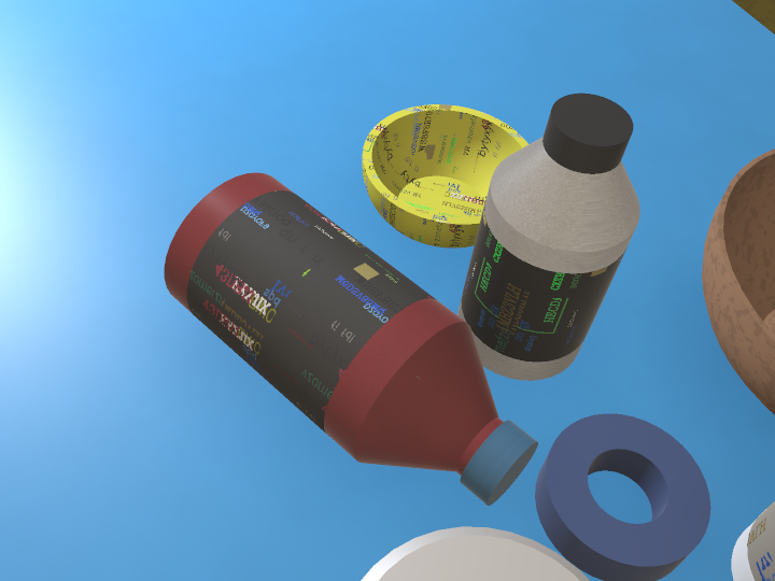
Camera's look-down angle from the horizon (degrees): 50 degrees
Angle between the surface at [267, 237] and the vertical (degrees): 78 degrees
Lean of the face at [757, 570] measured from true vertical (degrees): 0 degrees
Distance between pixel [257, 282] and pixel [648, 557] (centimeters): 17.9 centimetres
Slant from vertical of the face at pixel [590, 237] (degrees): 34 degrees
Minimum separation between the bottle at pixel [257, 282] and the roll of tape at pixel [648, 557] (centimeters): 1.1 centimetres
